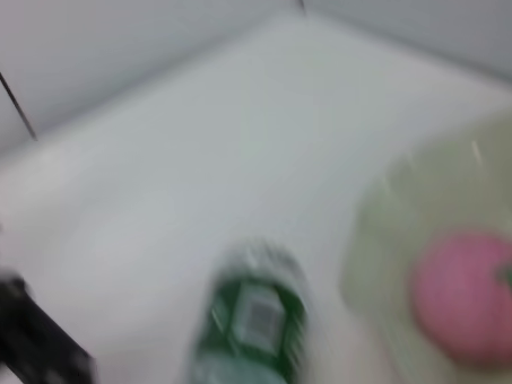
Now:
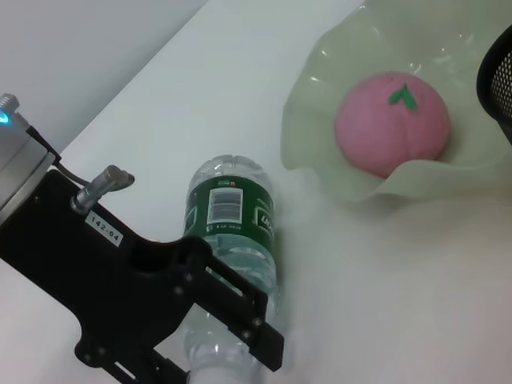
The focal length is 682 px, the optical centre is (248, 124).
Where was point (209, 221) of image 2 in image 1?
[241, 340]
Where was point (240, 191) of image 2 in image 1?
[280, 310]
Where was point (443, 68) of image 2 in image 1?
out of view
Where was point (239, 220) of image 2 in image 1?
[271, 348]
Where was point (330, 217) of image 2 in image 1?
[370, 368]
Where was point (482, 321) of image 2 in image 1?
out of view
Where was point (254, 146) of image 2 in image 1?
[296, 232]
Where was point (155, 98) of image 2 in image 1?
[196, 124]
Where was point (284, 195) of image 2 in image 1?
[318, 312]
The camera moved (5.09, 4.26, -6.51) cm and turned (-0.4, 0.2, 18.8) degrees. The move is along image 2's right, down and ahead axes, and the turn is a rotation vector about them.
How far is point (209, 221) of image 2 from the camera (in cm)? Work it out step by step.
Match in image 1: (241, 340)
Lens distortion: small
With the camera's turn undone = (241, 340) rotated by (0.4, -0.2, -18.8) degrees = (308, 326)
Disparity in y = 326 - 221 = 105 px
Pixels from centre = 326 - 124 = 202 px
Depth = (focal length · move down - pixels from centre · move ahead) / disparity = (682 · 4.26 - 202 · (-6.51)) / 105 = (2905.32 - (-1315.02)) / 105 = 4220.34 / 105 = 40.2 cm
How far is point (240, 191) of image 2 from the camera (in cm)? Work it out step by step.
Match in image 1: (280, 310)
Lens distortion: small
With the camera's turn undone = (280, 310) rotated by (0.4, -0.2, -18.8) degrees = (335, 285)
Disparity in x = 335 - 240 = 95 px
Pixels from centre = 335 - 248 = 87 px
Depth = (focal length · move right - pixels from centre · move ahead) / disparity = (682 · 5.09 - 87 · (-6.51)) / 95 = (3471.38 - (-566.37)) / 95 = 4037.75 / 95 = 42.5 cm
